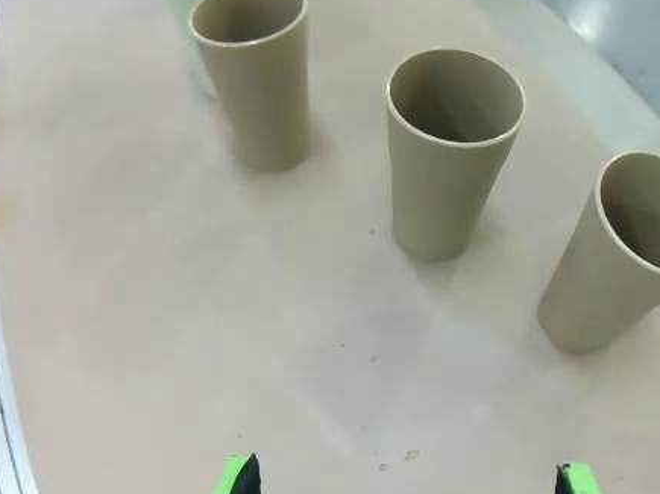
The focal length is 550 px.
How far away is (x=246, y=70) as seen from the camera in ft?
1.230

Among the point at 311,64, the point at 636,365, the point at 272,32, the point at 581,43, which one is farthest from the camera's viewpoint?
the point at 581,43

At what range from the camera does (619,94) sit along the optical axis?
5.655ft

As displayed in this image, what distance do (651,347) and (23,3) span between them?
3.096 ft

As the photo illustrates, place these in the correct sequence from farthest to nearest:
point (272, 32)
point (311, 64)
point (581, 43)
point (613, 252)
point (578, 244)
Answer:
point (581, 43)
point (311, 64)
point (272, 32)
point (578, 244)
point (613, 252)

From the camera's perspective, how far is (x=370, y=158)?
50.0 centimetres

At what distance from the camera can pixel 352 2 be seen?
0.623 metres

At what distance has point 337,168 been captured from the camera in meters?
0.497

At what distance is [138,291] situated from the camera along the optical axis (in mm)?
448

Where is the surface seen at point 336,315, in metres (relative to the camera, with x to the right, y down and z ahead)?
(0.005, 0.055, 0.426)

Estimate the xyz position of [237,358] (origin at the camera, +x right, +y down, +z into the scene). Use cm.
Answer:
(-7.3, 8.6, 41.3)

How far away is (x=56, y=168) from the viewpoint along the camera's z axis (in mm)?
526

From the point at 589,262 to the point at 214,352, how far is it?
28.4 centimetres

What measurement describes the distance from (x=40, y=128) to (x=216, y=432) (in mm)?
414

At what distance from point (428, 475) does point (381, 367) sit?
0.089 metres

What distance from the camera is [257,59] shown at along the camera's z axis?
1.204 ft

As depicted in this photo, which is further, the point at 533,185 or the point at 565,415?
the point at 533,185

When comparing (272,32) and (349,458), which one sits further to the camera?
(272,32)

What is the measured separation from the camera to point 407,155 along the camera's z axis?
1.079ft

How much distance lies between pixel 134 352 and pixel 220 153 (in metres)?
0.206

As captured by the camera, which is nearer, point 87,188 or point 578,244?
point 578,244

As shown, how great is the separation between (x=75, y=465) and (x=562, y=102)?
1.906ft

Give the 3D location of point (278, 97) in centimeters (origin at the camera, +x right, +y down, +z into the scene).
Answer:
(-4.1, -11.6, 40.9)
